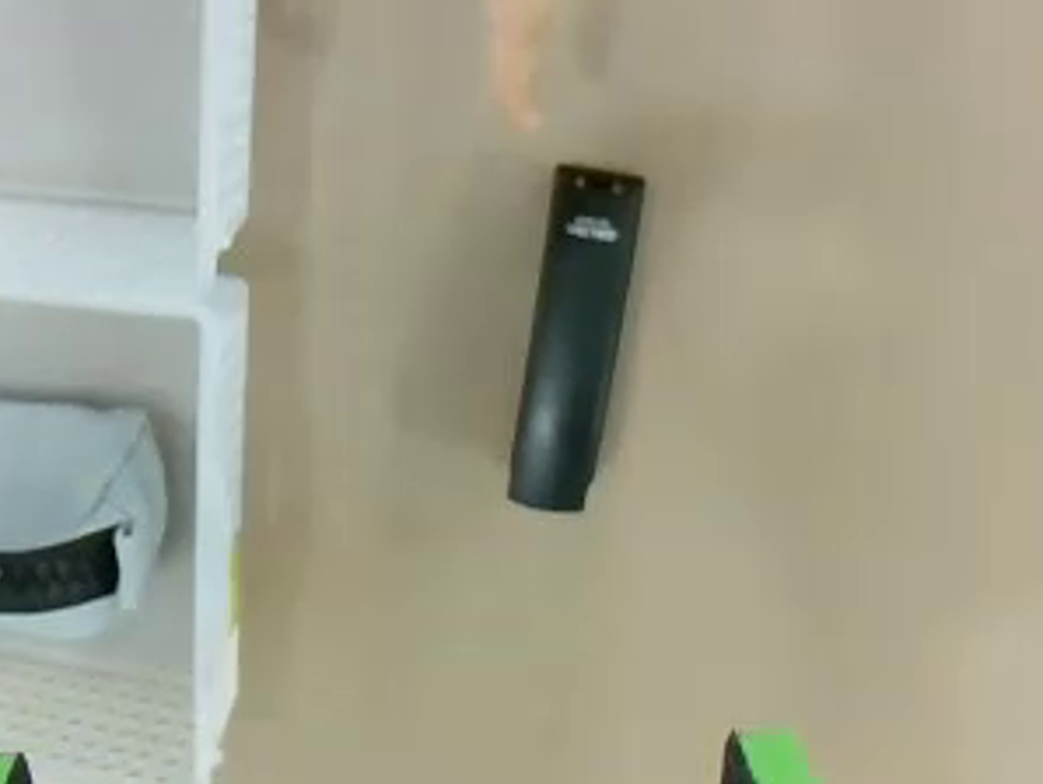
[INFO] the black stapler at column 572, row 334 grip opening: 0.03 m.
